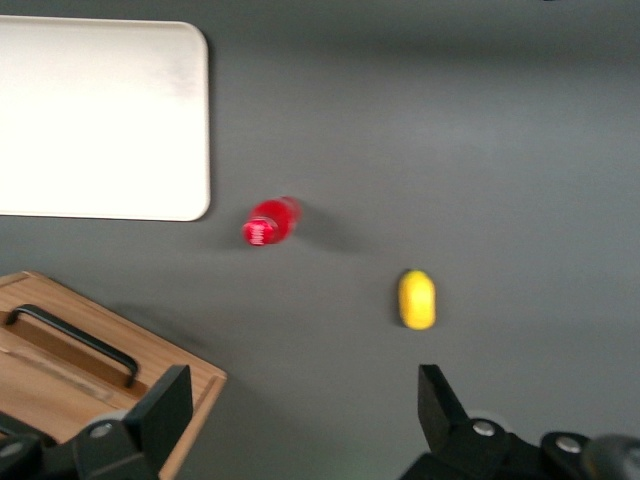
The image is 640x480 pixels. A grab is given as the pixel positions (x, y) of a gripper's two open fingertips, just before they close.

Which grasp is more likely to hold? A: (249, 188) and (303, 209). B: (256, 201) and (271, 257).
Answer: B

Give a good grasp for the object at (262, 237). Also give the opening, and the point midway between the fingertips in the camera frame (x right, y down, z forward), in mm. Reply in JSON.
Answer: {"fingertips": [[250, 206], [287, 245]], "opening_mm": 57, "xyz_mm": [-59, -15, 410]}

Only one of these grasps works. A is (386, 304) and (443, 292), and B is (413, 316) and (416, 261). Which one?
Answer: A

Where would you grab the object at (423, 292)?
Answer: [[393, 299], [437, 296]]

